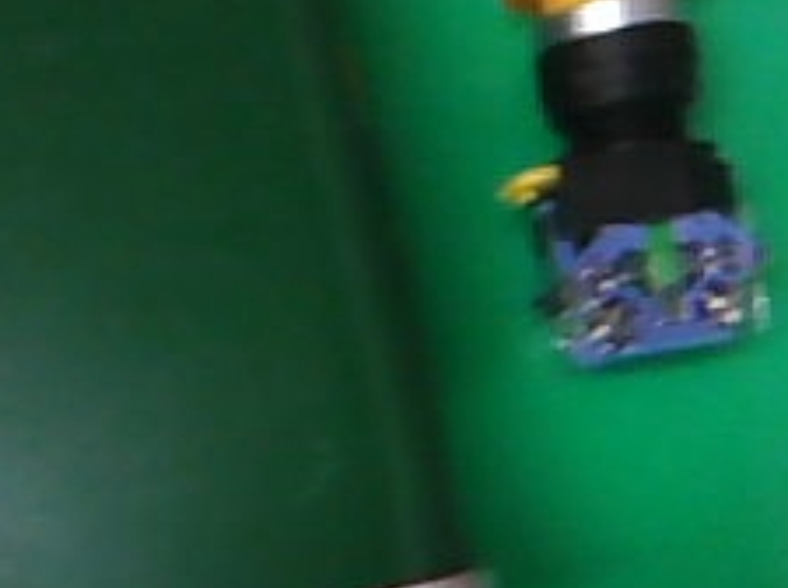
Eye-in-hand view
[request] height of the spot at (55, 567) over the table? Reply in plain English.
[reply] Its height is 65 mm.
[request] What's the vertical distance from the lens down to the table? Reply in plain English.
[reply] The camera is at 325 mm.
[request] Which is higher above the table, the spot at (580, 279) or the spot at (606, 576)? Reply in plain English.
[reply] The spot at (580, 279) is higher.
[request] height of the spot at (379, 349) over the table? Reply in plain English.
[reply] It's 65 mm up.
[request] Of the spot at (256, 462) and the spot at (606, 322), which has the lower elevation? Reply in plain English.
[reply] The spot at (606, 322) is lower.
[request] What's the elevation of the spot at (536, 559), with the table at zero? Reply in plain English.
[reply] Its height is 0 mm.
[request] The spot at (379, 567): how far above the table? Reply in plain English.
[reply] Its height is 65 mm.
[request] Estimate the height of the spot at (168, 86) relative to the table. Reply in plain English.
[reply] It's 65 mm up.
